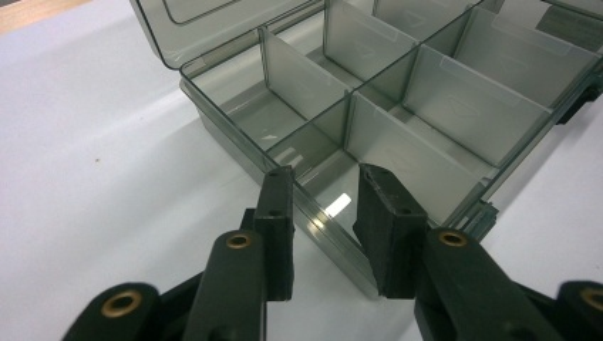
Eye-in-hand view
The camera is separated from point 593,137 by 6.6in.
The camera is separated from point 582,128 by 6.7in.
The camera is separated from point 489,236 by 5.4in.
